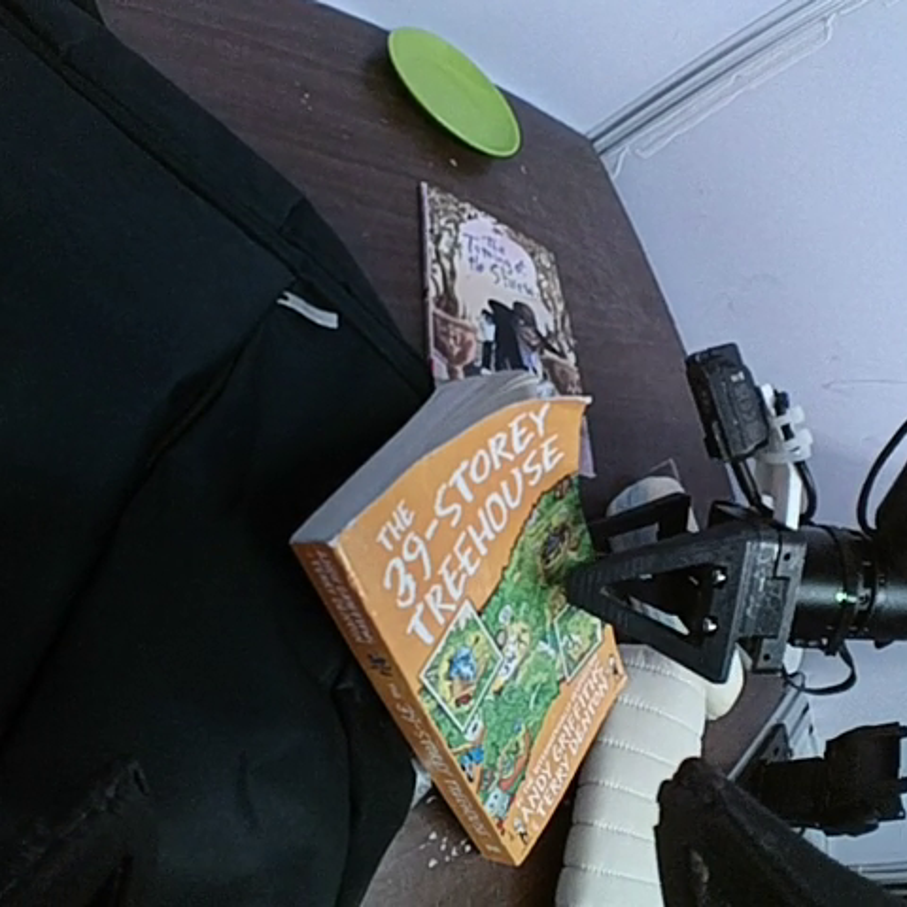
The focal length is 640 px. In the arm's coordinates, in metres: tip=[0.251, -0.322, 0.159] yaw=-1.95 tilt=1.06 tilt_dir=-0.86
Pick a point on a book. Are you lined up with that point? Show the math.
Book: at (443, 556)
Spot straight below the gripper: (200, 774)
Error right in the image ~ 0.077 m
Error up in the image ~ 0.079 m
Image right, in the arm's axes = (cos(yaw), sin(yaw)) = (cos(-1.95), sin(-1.95)) = (-0.370, -0.929)
Image up, in the arm's axes = (-sin(yaw), cos(yaw)) = (0.929, -0.370)
Move = error right * image right + error up * image up = 0.077 * (-0.370, -0.929) + 0.079 * (0.929, -0.370) = (0.045, -0.101) m
Goal = tip + move = (0.251, -0.322) + (0.045, -0.101) = (0.296, -0.423) m
Length of the move = sqrt(0.045**2 + (-0.101)**2) = 0.111 m
Lined up (within 0.02 m)? 0.111 >= 0.02, so no
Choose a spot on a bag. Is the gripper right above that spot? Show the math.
Bag: at (72, 684)
Spot straight below the gripper: (200, 774)
Error right in the image ~ -0.039 m
Error up in the image ~ 0.019 m
Image right, in the arm's axes = (cos(yaw), sin(yaw)) = (cos(-1.95), sin(-1.95)) = (-0.370, -0.929)
Image up, in the arm's axes = (-sin(yaw), cos(yaw)) = (0.929, -0.370)
Move = error right * image right + error up * image up = -0.039 * (-0.370, -0.929) + 0.019 * (0.929, -0.370) = (0.032, 0.029) m
Goal = tip + move = (0.251, -0.322) + (0.032, 0.029) = (0.283, -0.293) m
Length of the move = sqrt(0.032**2 + 0.029**2) = 0.043 m
Lined up (within 0.02 m)? 0.043 >= 0.02, so no
